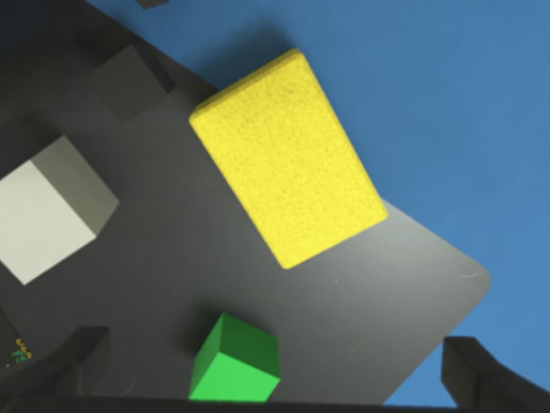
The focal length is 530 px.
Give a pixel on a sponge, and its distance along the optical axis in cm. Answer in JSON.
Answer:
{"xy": [288, 158], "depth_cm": 26.8}

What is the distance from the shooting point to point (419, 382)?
365mm

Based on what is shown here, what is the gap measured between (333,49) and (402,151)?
0.070 m

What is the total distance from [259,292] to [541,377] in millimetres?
203

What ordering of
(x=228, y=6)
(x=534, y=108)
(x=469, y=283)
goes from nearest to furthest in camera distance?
(x=228, y=6), (x=534, y=108), (x=469, y=283)

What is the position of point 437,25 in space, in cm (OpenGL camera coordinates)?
(8.5, 9.5, -27.8)

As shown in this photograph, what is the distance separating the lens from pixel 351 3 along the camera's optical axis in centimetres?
27.3

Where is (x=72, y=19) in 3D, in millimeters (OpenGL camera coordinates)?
(-105, 96, -271)

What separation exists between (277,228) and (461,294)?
0.451 ft

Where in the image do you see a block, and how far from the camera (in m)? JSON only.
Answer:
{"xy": [42, 211], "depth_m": 0.258}

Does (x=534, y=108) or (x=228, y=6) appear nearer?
(x=228, y=6)

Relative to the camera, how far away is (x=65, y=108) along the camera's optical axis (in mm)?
288

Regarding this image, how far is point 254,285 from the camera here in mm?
332

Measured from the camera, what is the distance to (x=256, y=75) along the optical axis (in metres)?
0.259

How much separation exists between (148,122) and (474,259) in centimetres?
21.2

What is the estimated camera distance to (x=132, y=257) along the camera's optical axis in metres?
0.323

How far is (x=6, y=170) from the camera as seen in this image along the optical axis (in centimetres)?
30.0

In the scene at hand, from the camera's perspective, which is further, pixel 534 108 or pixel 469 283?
pixel 469 283

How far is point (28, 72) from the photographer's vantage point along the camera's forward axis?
22.4cm
